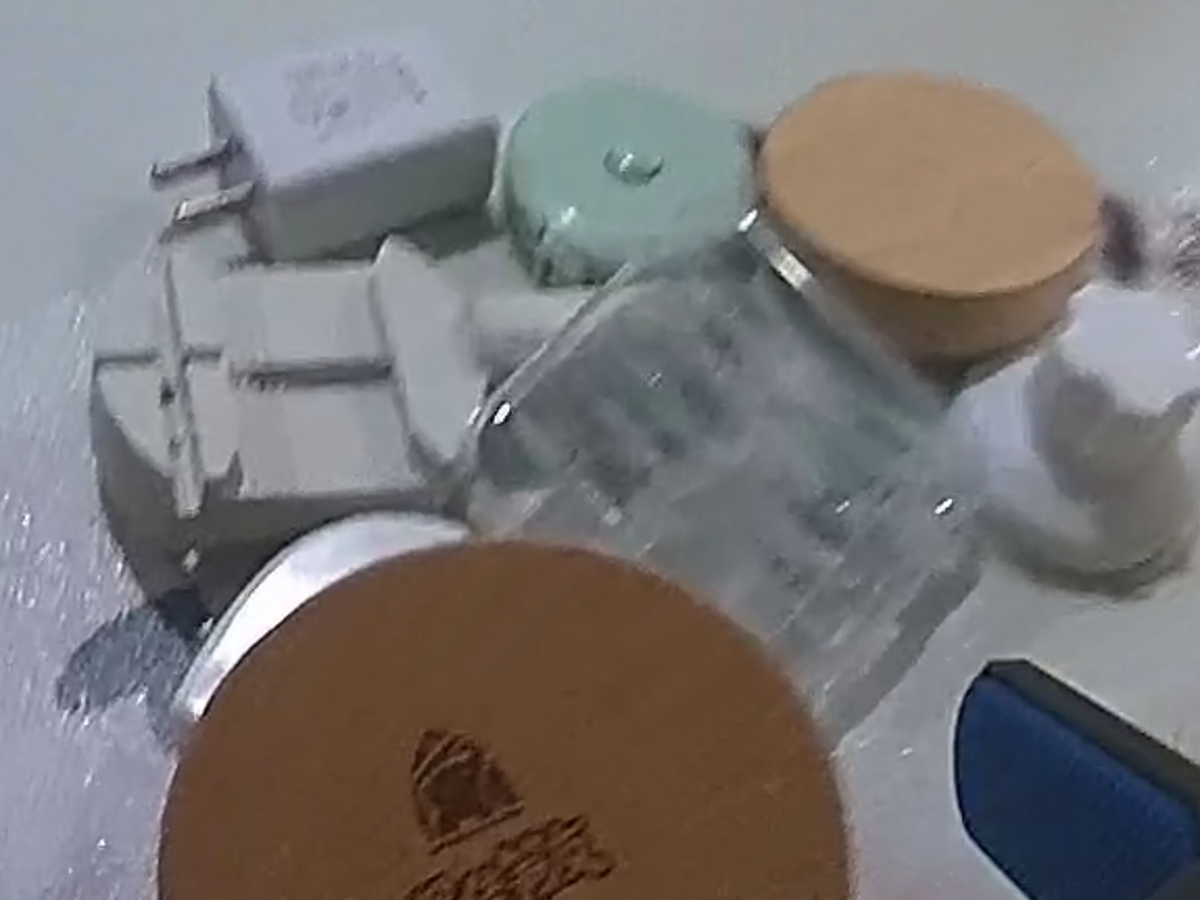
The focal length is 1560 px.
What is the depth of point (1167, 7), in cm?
36.1
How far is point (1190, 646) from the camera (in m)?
0.254
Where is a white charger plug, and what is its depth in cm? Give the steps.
Position in the image: (345, 149)
Edges: (158, 185), (492, 119)
Apparent span = sqrt((492 - 158)^2 + (185 - 119)^2) = 340 px
Actual span: about 6.5 cm
Distance from the camera = focal length * actual span / apparent span = 1560 * 6.5 / 340 = 29.8 cm
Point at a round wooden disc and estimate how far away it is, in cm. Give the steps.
Position in the image: (508, 827)
Edges: (164, 830), (840, 814)
Apparent span = sqrt((840 - 164)^2 + (830 - 814)^2) = 676 px
Actual span: about 9.5 cm
Distance from the camera = focal length * actual span / apparent span = 1560 * 9.5 / 676 = 21.9 cm
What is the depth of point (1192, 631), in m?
0.256
